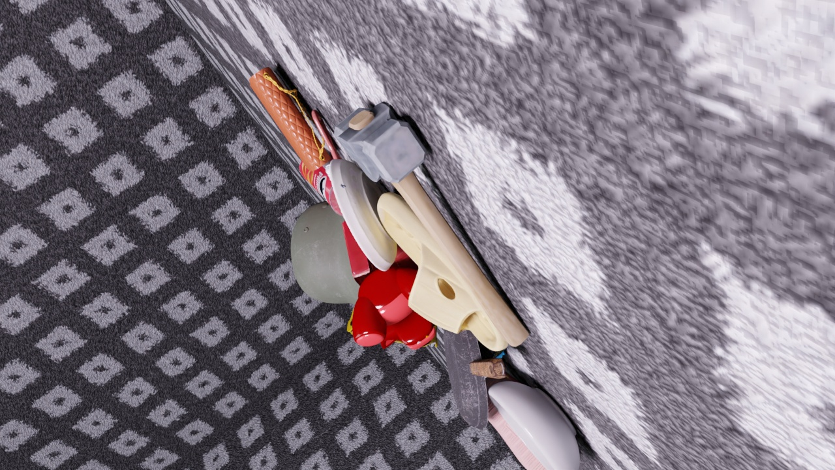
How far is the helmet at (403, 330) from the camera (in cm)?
135.8
